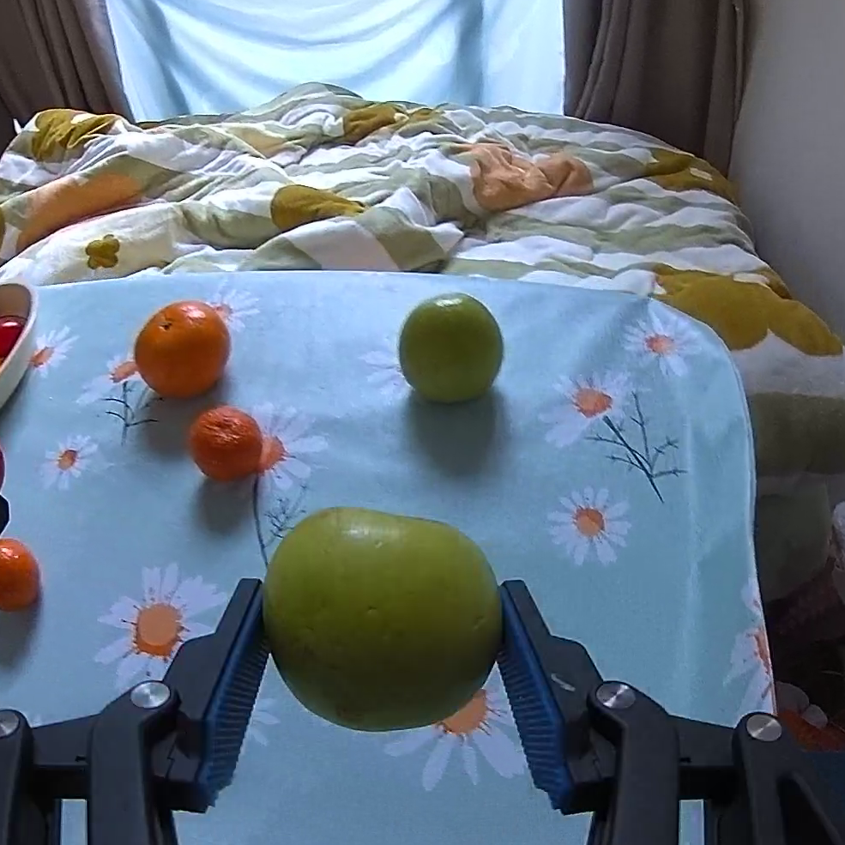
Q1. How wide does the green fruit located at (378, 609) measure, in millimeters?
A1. Roughly 47 millimeters

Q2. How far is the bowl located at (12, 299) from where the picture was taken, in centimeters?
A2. Roughly 36 centimeters

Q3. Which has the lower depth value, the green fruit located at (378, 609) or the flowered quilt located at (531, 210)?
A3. The green fruit

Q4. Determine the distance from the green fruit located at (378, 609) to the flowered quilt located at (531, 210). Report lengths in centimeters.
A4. Roughly 80 centimeters

